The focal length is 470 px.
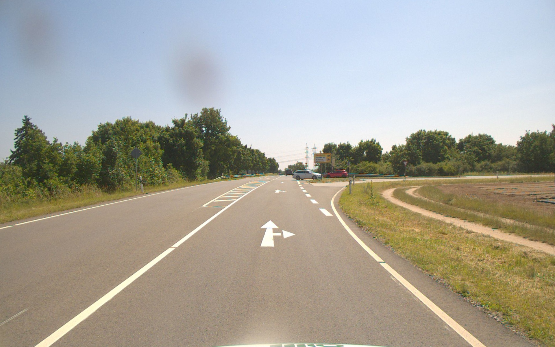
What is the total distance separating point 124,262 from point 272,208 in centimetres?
1121

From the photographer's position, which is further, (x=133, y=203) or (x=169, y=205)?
(x=133, y=203)

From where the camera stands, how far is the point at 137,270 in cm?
709

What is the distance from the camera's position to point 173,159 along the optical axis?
62396 mm

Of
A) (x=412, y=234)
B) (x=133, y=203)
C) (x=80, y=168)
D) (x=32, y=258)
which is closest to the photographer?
(x=32, y=258)

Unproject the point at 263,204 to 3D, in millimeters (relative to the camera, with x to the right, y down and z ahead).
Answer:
(-824, 1431, 21012)

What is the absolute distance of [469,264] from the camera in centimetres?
796

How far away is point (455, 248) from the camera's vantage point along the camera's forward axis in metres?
9.76

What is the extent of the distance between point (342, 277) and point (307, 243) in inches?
119

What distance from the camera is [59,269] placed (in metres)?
6.92

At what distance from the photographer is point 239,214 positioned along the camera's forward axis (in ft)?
51.8

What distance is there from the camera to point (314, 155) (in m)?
63.0

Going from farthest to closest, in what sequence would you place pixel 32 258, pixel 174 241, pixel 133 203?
pixel 133 203 > pixel 174 241 > pixel 32 258

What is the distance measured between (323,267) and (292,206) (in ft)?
42.2

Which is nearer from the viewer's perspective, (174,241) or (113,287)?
(113,287)

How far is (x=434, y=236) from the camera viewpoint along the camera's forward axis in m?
11.5

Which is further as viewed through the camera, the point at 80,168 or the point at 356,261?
the point at 80,168

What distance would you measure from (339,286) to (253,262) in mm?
1929

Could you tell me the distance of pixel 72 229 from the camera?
11532mm

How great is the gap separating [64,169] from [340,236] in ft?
71.0

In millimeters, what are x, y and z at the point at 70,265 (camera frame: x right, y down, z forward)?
(-3330, 1412, 7342)

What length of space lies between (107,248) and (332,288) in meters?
4.89

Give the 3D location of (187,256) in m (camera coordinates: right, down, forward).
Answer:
(-1.65, 1.44, 8.15)
